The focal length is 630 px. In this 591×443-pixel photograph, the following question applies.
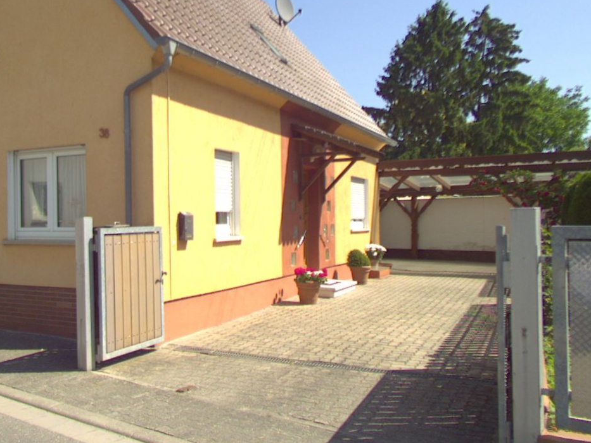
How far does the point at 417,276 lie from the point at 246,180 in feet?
29.2

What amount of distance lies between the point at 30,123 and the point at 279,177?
447cm

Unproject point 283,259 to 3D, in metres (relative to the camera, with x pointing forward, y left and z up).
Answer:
(11.26, 0.23, -0.64)

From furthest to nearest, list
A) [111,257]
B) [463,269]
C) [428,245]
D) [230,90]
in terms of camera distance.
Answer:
[428,245] → [463,269] → [230,90] → [111,257]

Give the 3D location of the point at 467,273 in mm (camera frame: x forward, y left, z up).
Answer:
(19042, -4712, -1406)

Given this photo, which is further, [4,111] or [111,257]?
[4,111]

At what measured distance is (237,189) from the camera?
9.64 meters

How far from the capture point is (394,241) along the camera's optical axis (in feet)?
76.7

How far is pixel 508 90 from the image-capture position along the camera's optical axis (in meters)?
48.8

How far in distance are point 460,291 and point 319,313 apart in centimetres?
453

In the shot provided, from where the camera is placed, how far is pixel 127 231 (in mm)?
7428

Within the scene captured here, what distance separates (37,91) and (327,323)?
17.4 feet

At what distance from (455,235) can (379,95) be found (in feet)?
93.2

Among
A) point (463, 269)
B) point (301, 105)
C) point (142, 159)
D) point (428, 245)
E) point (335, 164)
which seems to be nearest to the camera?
point (142, 159)

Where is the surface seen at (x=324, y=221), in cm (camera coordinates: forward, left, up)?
(1344, -56, 1)

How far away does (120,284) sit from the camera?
21.3 ft

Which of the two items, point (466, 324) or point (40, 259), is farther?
point (466, 324)

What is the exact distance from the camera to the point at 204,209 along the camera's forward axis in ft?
27.9

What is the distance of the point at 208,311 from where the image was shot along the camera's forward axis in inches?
338

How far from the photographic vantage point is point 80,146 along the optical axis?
7.83 meters

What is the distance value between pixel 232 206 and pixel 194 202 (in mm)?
1345

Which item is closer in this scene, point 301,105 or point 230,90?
point 230,90

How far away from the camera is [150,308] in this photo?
7.07 meters
